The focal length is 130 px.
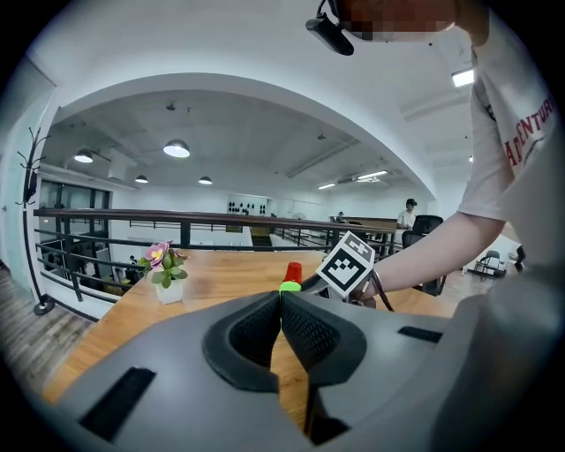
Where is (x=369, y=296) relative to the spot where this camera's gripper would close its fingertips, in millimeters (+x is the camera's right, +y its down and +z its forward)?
(158, 75, 94)

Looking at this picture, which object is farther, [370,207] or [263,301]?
[370,207]

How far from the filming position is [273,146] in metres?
3.86

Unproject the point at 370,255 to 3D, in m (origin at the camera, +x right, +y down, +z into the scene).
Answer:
(0.150, 0.048, 0.194)

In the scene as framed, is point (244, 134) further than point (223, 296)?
Yes

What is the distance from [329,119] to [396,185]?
468.1 cm

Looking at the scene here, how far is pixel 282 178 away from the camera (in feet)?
18.03

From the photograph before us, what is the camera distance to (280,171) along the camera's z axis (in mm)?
5464

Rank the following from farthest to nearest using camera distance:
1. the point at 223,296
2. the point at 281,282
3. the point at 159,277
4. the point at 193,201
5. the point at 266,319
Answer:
the point at 193,201
the point at 281,282
the point at 223,296
the point at 159,277
the point at 266,319

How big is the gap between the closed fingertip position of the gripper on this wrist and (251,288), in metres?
0.34

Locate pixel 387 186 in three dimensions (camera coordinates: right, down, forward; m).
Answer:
(4.124, -1.544, 4.162)

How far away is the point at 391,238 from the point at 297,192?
14.286 feet

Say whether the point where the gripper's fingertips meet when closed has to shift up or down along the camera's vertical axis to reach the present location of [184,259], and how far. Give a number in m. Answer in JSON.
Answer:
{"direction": "down", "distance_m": 0.026}

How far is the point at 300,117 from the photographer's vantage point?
2.50 metres

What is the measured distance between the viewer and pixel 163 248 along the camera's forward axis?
246 mm

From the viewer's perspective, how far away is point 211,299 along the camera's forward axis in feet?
1.02

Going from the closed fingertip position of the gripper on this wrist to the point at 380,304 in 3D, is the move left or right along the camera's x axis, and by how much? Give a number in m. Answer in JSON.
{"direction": "right", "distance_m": 0.308}

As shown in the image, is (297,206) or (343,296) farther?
(297,206)

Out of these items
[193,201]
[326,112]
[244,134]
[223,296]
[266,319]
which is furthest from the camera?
[193,201]

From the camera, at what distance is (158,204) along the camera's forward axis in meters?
4.46

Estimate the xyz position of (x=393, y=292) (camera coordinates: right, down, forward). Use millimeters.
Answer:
(433, 252, 388)

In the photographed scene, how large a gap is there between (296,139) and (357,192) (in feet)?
11.32

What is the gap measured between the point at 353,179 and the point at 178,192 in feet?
23.41

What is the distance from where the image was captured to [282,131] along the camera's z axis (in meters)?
3.10

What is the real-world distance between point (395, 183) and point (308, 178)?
3.45m

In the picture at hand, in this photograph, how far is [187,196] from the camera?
496.0 centimetres

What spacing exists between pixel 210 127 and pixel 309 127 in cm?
260.5
